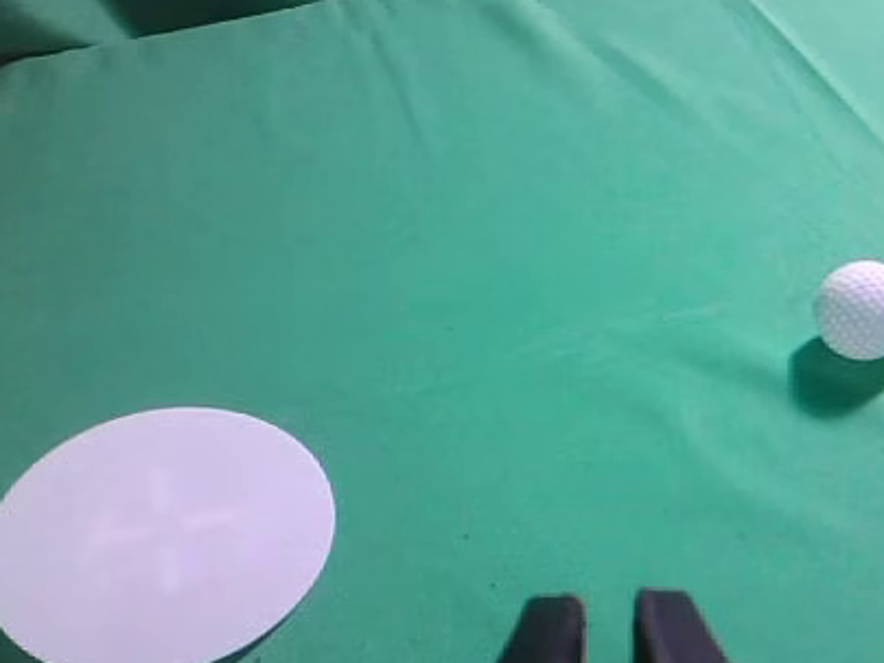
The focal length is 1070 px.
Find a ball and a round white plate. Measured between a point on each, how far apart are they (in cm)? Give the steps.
Ball: at (867, 303), depth ≈ 42.0 cm
Round white plate: at (167, 532), depth ≈ 39.3 cm
Difference in the image plane ≈ 27.5 cm
Depth difference = 42.0 - 39.3 = 2.7 cm
Distance = √(difference in the image plane² + depth difference²) = √(27.5² + 2.7²) = 27.6 cm
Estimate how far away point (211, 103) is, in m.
0.611
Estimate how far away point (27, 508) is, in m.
0.394
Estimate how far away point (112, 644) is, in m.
0.361
